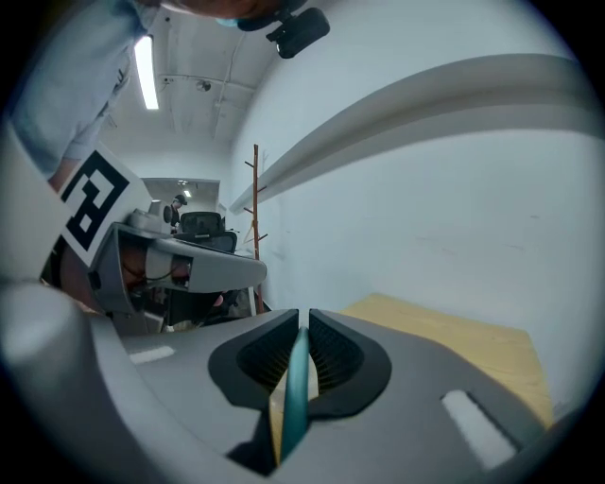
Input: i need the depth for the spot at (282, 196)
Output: 114.0 cm
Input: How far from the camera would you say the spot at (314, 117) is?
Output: 55.5 cm
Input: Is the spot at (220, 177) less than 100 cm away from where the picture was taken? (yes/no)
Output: No
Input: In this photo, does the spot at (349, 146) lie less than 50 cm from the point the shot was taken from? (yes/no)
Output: No
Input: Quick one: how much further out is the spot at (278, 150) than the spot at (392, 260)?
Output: 36.2 cm
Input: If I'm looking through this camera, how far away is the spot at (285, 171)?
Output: 106.6 cm
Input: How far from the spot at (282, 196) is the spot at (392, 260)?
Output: 94.0 cm
